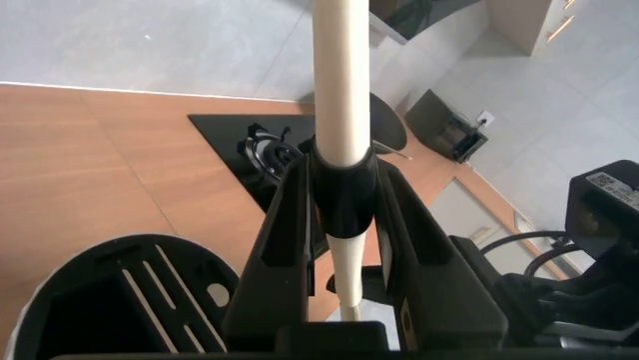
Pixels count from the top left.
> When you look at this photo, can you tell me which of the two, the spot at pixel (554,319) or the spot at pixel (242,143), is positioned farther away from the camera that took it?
The spot at pixel (242,143)
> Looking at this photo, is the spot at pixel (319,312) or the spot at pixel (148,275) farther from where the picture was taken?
The spot at pixel (319,312)
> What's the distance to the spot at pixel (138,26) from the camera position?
Roughly 22.7 inches
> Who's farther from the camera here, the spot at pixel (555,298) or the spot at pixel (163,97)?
The spot at pixel (163,97)
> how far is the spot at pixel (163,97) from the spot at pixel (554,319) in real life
Roughly 29.3 inches
